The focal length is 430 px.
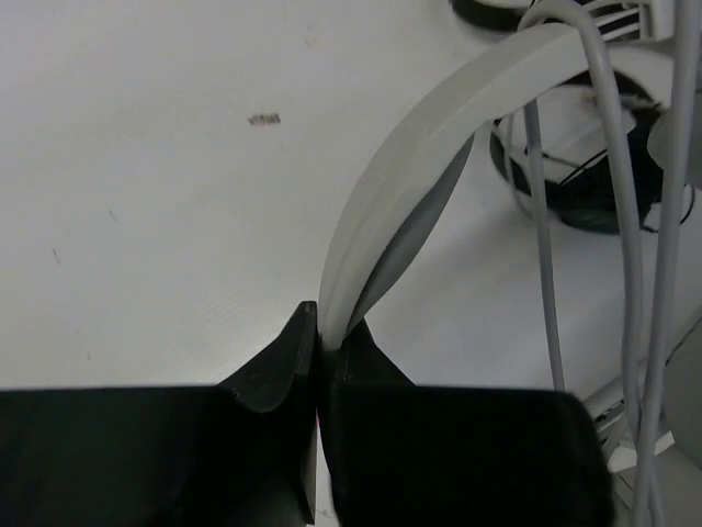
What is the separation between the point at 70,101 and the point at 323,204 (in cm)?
28.3

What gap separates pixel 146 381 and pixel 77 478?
15.74 inches

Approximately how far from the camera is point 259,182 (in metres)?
0.418

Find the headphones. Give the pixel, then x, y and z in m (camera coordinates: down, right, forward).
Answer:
[461,111], at (-0.034, 0.024, 0.094)

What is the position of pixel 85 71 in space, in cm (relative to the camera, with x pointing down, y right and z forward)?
(-20.3, -27.6, 44.2)

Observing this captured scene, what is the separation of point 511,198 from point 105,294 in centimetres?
39.3

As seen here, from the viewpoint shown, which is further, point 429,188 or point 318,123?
point 318,123

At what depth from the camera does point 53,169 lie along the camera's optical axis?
422 mm

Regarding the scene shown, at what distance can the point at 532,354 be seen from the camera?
385 millimetres

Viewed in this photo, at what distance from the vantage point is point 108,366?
0.387 m

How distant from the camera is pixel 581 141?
41.8 centimetres

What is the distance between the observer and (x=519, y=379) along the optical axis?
381 mm

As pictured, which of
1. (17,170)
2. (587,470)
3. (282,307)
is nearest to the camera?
(587,470)

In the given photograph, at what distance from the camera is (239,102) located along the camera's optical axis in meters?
0.434

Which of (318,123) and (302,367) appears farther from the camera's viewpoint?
(318,123)

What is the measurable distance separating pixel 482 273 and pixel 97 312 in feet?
1.176

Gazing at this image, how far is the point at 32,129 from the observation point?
0.430 m

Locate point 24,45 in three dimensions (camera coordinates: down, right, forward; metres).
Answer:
(-0.233, -0.342, 0.448)
